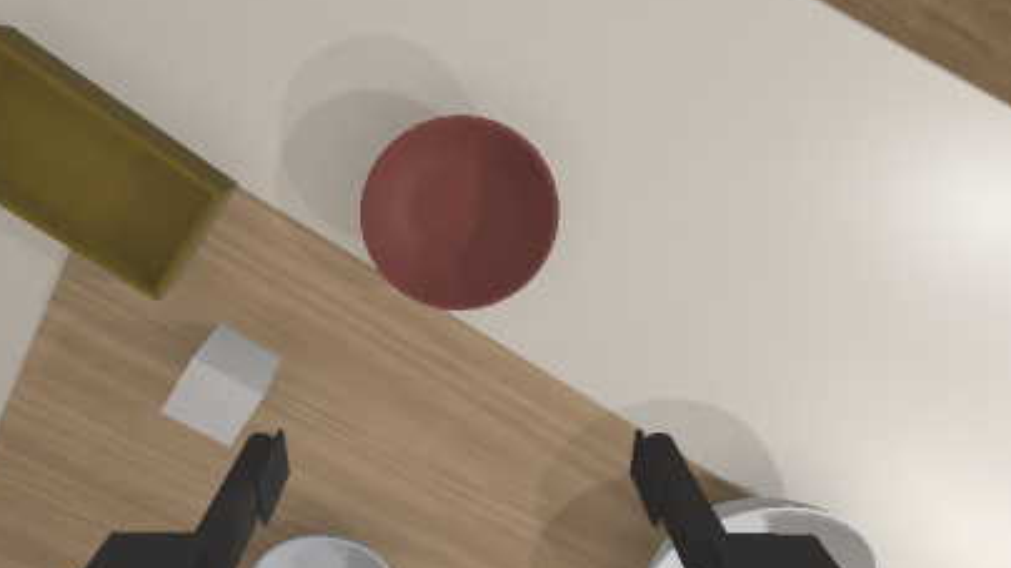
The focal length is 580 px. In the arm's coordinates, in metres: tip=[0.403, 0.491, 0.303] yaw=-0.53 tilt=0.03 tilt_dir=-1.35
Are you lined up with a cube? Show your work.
Cube: pixel (221, 386)
Spot straight below the gripper: (449, 202)
Error right in the picture ≈ -0.133 m
Error up in the picture ≈ -0.095 m
Picture right, in the arm's axes = (cos(yaw), sin(yaw)) = (cos(-0.53), sin(-0.53)) = (0.863, -0.506)
Picture up, in the arm's axes = (-sin(yaw), cos(yaw)) = (0.506, 0.863)
Move = error right × picture right + error up × picture up = -0.133 × (0.863, -0.506) + (-0.095) × (0.506, 0.863) = (-0.163, -0.015) m
Target = tip + move = (0.403, 0.491) + (-0.163, -0.015) = (0.240, 0.476) m
Length of the move = √((-0.163)² + (-0.015)²) = 0.164 m
Lined up (within 0.02 m)? 0.164 ≥ 0.02, so no
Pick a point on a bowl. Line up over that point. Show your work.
Bowl: pixel (459, 213)
Spot straight below the gripper: (449, 202)
Error right in the picture ≈ 0.005 m
Error up in the picture ≈ -0.007 m
Picture right, in the arm's axes = (cos(yaw), sin(yaw)) = (cos(-0.53), sin(-0.53)) = (0.863, -0.506)
Picture up, in the arm's axes = (-sin(yaw), cos(yaw)) = (0.506, 0.863)
Move = error right × picture right + error up × picture up = 0.005 × (0.863, -0.506) + (-0.007) × (0.506, 0.863) = (0.001, -0.009) m
Target = tip + move = (0.403, 0.491) + (0.001, -0.009) = (0.404, 0.482) m
Length of the move = √(0.001² + (-0.009)²) = 0.009 m
Lined up before moving (within 0.02 m)? 0.009 < 0.02, so yes
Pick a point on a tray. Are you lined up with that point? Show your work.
Tray: pixel (76, 161)
Spot straight below the gripper: (449, 202)
Error right in the picture ≈ -0.207 m
Error up in the picture ≈ 0.026 m
Picture right, in the arm's axes = (cos(yaw), sin(yaw)) = (cos(-0.53), sin(-0.53)) = (0.863, -0.506)
Picture up, in the arm's axes = (-sin(yaw), cos(yaw)) = (0.506, 0.863)
Move = error right × picture right + error up × picture up = -0.207 × (0.863, -0.506) + 0.026 × (0.506, 0.863) = (-0.165, 0.127) m
Target = tip + move = (0.403, 0.491) + (-0.165, 0.127) = (0.238, 0.618) m
Length of the move = √((-0.165)² + 0.127²) = 0.208 m
Lined up (within 0.02 m)? 0.208 ≥ 0.02, so no
